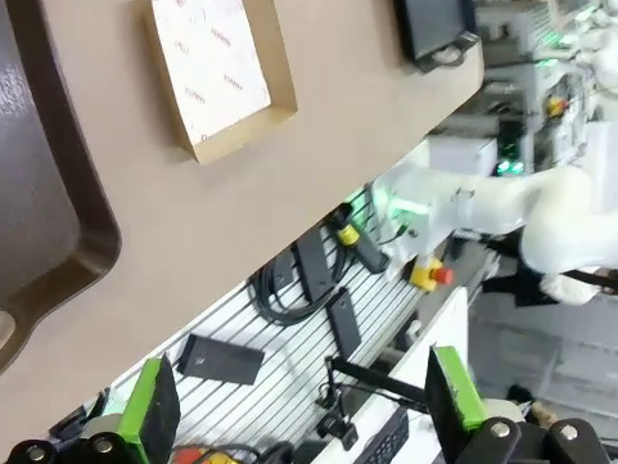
- I need to know: is the spot at pixel <573, 125> over 5 m from the camera?
a. Yes
b. No
- b
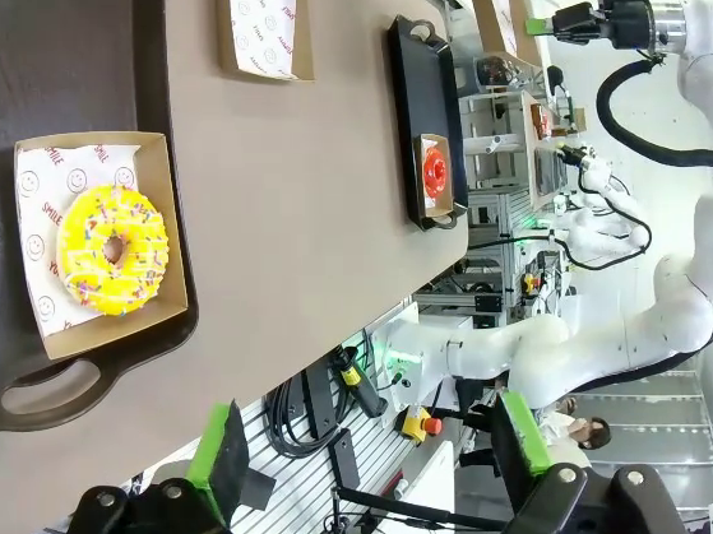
- I need to know: is the spot at pixel <160, 530> over 0.052 m from the camera?
a. Yes
b. No
- a
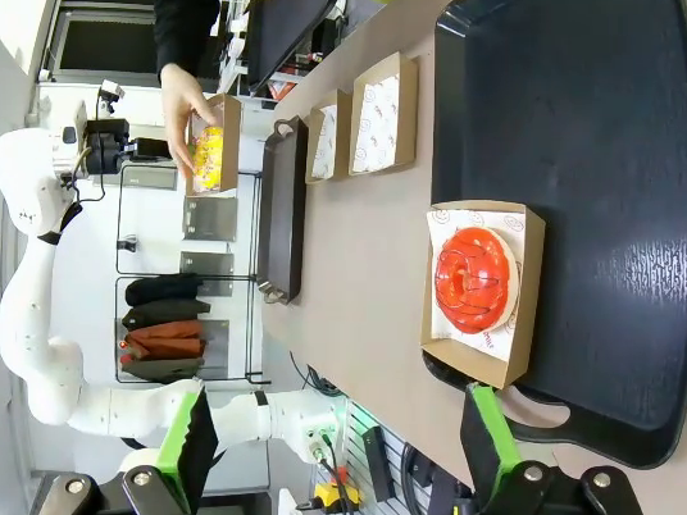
- I need to know: is the spot at pixel <367, 190> over 1 m from the camera?
a. No
b. Yes
- a
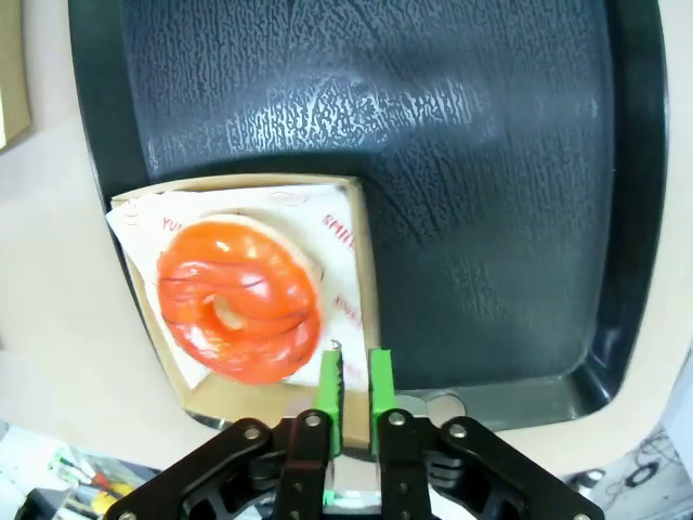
- I need to know: is the spot at pixel <154, 93> over 0.4 m from the camera?
a. No
b. Yes
- a
